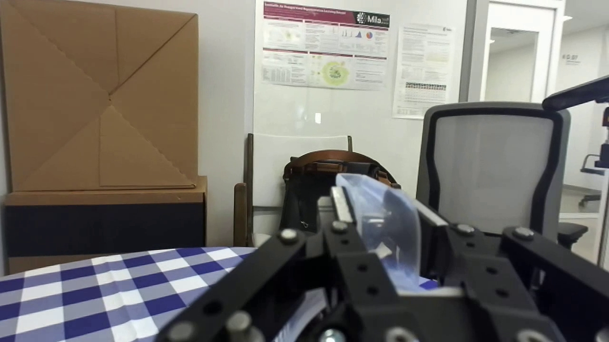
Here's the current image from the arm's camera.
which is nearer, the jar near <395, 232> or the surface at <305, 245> The surface at <305, 245>
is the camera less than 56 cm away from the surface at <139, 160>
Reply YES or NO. NO
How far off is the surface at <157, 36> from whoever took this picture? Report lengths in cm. About 112.8 cm
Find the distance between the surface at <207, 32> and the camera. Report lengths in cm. About 145.0 cm
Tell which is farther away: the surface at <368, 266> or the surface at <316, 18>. The surface at <316, 18>
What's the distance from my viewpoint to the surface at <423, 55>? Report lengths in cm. About 204.7 cm
